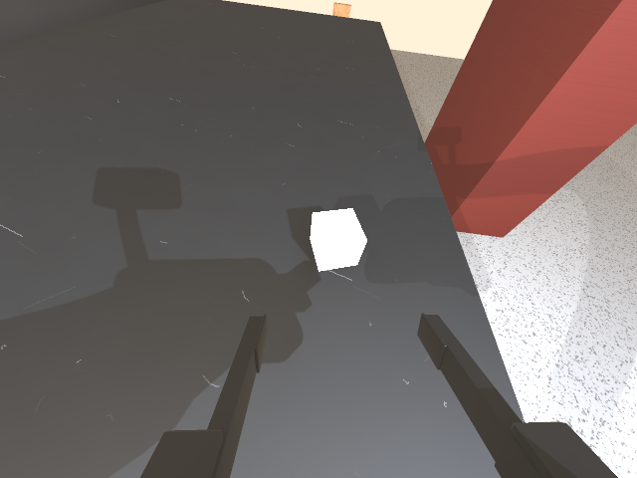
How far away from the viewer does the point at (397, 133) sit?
17.7 inches
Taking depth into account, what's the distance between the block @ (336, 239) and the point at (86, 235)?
10.7 inches
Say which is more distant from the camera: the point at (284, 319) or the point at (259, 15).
the point at (259, 15)
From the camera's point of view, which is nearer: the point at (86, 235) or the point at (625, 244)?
the point at (86, 235)
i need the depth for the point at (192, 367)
7.1 inches
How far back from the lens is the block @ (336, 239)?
8.5 inches
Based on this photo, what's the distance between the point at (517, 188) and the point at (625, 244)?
37.7 inches
